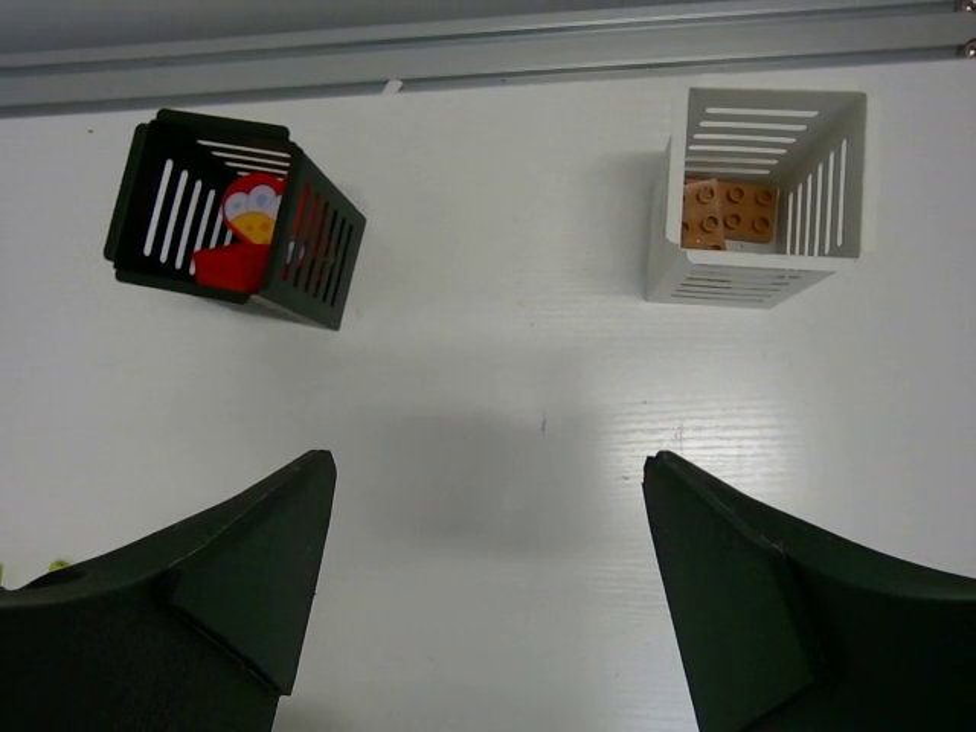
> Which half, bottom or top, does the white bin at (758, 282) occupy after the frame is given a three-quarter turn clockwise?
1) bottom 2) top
2
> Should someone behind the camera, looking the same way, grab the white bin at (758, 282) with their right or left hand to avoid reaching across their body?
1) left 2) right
2
